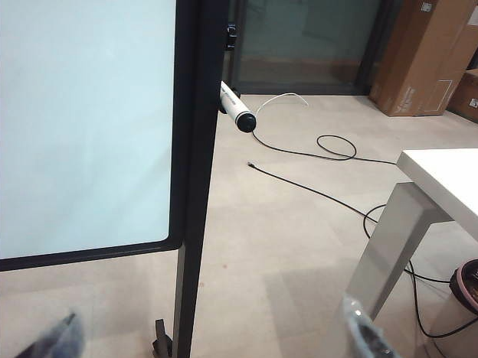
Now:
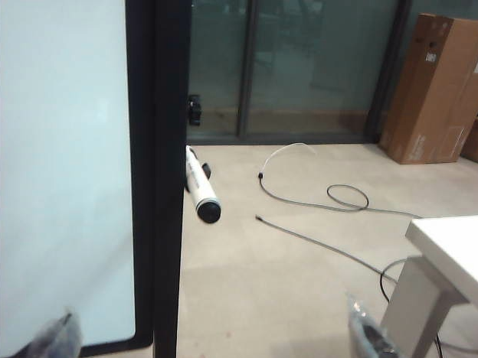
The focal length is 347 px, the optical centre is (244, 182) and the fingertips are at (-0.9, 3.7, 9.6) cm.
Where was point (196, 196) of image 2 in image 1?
[234, 111]
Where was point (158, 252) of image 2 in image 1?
[192, 163]
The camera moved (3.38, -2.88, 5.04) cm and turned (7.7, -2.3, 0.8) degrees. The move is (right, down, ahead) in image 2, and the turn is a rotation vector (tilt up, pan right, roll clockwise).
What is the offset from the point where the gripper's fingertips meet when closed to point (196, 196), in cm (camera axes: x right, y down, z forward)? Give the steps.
In image 1: (234, 111)
Lens distortion: small
With the camera's turn undone = (234, 111) rotated by (-7.7, 2.3, -0.8) degrees = (247, 159)
Parallax in x = 247 - 196 = 51 px
Pixels from centre = 247 - 244 = 3 px
Depth = (focal length * move right - pixels from centre * move ahead) / parallax = (347 * 3.38 - 3 * 5.04) / 51 = (1172.86 - 15.12) / 51 = 1157.74 / 51 = 22.7 cm
Right of the camera = (x - centre x) * depth / focal length = (196 - 244) * 22.7 / 347 = -3.1 cm
Down from the camera = (y - centre y) * depth / focal length = (196 - 182) * 22.7 / 347 = 0.9 cm
From the fingertips = (right, down, depth) - fingertips = (-3.1, 0.9, 22.7) - (-0.9, 3.7, 9.6) = (-2.2, -2.8, 13.1) cm
Would the fingertips close on that exact spot? no
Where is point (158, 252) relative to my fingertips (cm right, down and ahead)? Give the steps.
In image 1: (192, 163)
Lens distortion: small
With the camera's turn undone = (192, 163) rotated by (-7.7, 2.3, -0.8) degrees = (206, 210)
Parallax in x = 206 - 158 = 48 px
Pixels from centre = 206 - 244 = -38 px
Depth = (focal length * move right - pixels from centre * move ahead) / parallax = (347 * 3.38 - (-38) * 5.04) / 48 = (1172.86 - (-191.52)) / 48 = 1364.38 / 48 = 28.4 cm
Right of the camera = (x - centre x) * depth / focal length = (158 - 244) * 28.4 / 347 = -7.0 cm
Down from the camera = (y - centre y) * depth / focal length = (252 - 182) * 28.4 / 347 = 5.7 cm
From the fingertips = (right, down, depth) - fingertips = (-7.0, 5.7, 28.4) - (-0.9, 3.7, 9.6) = (-6.1, 2.0, 18.8) cm
Would the fingertips close on that exact spot? no
